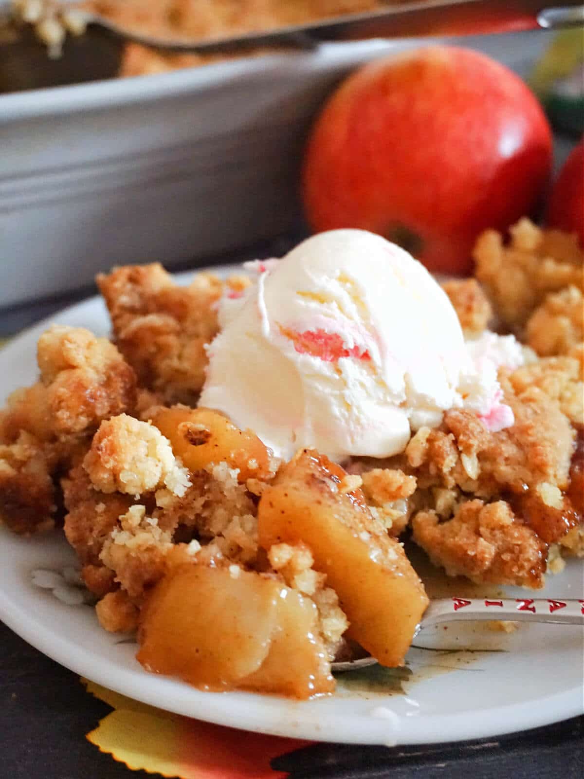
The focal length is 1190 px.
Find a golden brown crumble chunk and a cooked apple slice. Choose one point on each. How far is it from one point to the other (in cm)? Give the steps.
Golden brown crumble chunk: pixel (163, 325), depth: about 28.0 cm
Cooked apple slice: pixel (346, 552), depth: about 22.2 cm
Offset in the image plane: about 6.0 cm
Depth offset = 28.0 - 22.2 = 5.8 cm
Total distance = sqrt(offset in the image plane^2 + depth offset^2) = sqrt(6.0^2 + 5.8^2) = 8.3 cm
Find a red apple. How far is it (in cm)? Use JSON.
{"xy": [427, 154], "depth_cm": 34.9}
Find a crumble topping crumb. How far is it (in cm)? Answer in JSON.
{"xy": [133, 459], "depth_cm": 23.5}
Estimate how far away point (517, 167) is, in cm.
35.2
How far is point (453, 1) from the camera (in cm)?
35.3
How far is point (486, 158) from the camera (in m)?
0.347
